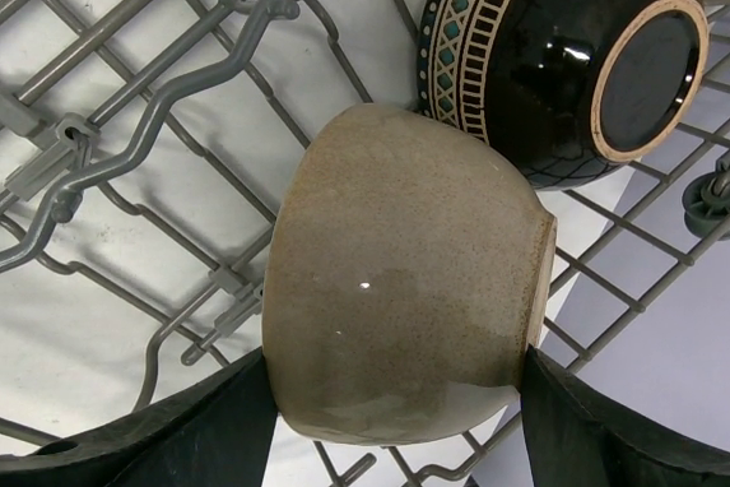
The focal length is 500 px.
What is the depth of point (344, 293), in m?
0.12
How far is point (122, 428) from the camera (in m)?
0.09
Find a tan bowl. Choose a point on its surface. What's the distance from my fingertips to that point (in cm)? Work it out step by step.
Where the fingertips would meet: pixel (398, 357), depth ≈ 14.9 cm
Tan bowl: pixel (408, 279), depth ≈ 12.3 cm
Forward = object depth − fingertip depth = 12.3 − 14.9 = -2.6 cm
Right of the fingertips ≈ 0.3 cm
Down from the fingertips ≈ -2.2 cm
Straight-line distance = √(forward² + right² + down²) = √((-2.6)² + 0.3² + (-2.2)²) = 3.4 cm
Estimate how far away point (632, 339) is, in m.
0.35
